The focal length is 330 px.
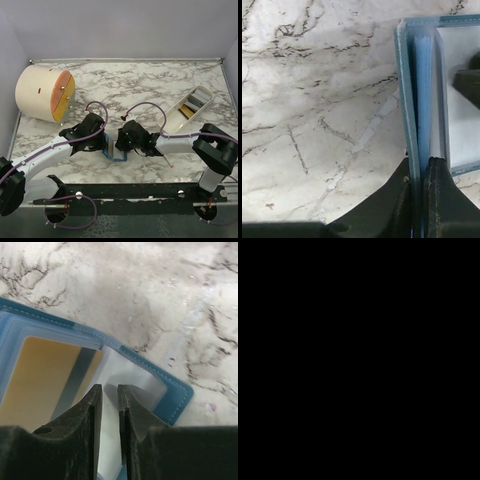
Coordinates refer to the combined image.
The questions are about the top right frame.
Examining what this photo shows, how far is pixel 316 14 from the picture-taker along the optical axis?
6.64 inches

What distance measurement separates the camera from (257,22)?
6.52 inches

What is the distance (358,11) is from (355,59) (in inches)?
0.94

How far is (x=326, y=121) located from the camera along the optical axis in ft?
0.622

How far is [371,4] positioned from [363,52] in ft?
0.080

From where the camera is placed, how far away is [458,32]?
7.10 inches

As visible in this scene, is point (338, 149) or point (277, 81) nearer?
point (277, 81)

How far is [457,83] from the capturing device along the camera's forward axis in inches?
6.85

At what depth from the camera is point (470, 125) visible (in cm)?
20.5

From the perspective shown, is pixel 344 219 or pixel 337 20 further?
pixel 337 20

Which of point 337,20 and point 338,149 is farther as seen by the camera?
point 338,149

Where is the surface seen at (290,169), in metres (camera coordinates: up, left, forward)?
(-0.028, 0.037, 0.196)

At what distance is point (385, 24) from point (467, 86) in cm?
5.4

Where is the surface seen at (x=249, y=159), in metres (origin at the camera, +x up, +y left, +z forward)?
(-0.021, 0.057, 0.189)

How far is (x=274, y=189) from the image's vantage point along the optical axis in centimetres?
19.9

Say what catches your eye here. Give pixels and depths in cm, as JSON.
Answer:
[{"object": "card holder", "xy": [405, 74], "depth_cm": 11.3}]

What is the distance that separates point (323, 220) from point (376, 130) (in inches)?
2.61

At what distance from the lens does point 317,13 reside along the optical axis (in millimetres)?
169
